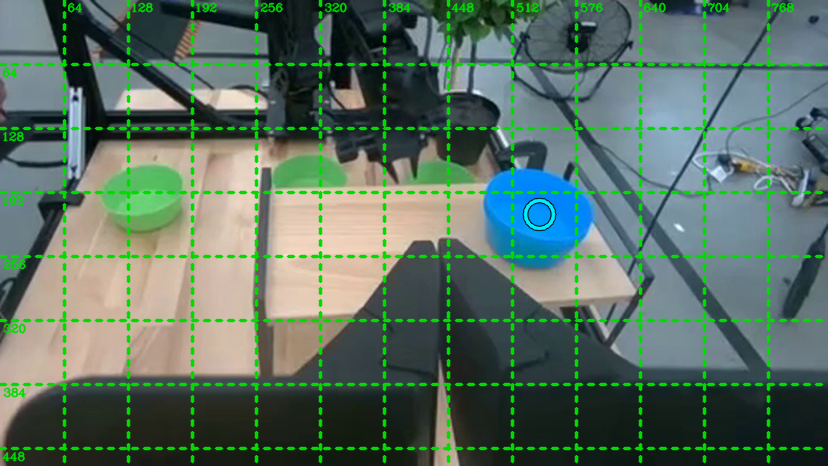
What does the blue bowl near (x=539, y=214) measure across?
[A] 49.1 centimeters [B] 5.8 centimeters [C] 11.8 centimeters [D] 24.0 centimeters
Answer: [C] 11.8 centimeters
